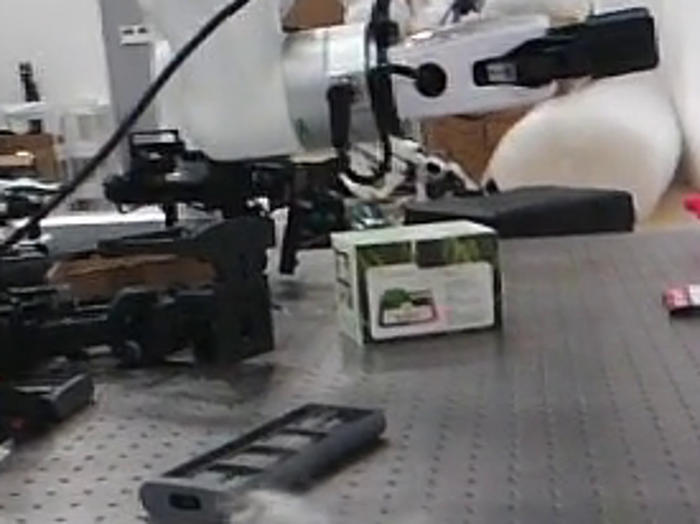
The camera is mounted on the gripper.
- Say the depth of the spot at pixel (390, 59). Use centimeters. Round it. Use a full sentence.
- The picture puts the spot at pixel (390, 59) at a depth of 79 centimetres.
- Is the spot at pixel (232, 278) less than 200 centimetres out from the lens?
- yes
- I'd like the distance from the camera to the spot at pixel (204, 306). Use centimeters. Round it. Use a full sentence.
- The spot at pixel (204, 306) sits 113 centimetres from the camera.
